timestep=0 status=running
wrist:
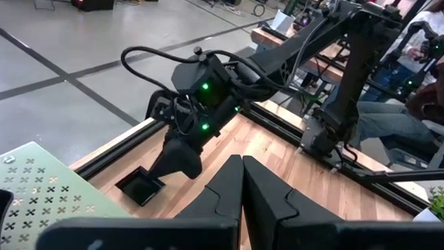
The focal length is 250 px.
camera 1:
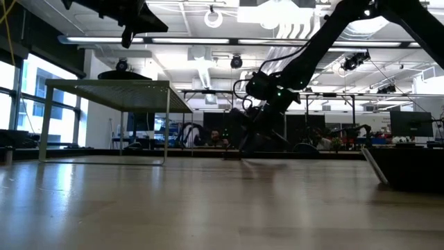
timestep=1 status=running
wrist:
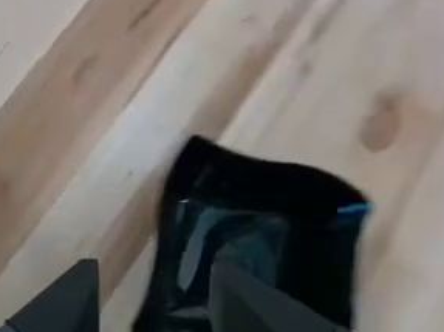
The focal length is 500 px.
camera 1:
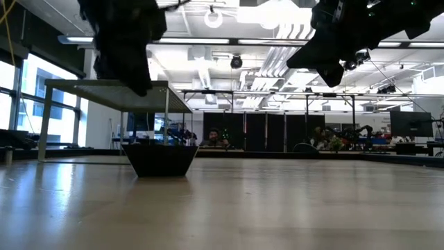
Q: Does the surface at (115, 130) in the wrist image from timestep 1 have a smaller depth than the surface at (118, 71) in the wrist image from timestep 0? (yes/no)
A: Yes
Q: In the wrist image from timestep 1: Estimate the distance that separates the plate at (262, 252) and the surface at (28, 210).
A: 11 cm
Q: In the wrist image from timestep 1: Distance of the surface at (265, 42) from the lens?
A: 26 cm
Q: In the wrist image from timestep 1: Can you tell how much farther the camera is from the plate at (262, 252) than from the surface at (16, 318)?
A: 16 cm
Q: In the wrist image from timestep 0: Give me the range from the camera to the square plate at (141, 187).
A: 44 cm
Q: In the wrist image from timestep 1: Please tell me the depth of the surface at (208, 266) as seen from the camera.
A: 22 cm
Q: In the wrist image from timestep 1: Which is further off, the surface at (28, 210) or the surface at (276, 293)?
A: The surface at (28, 210)
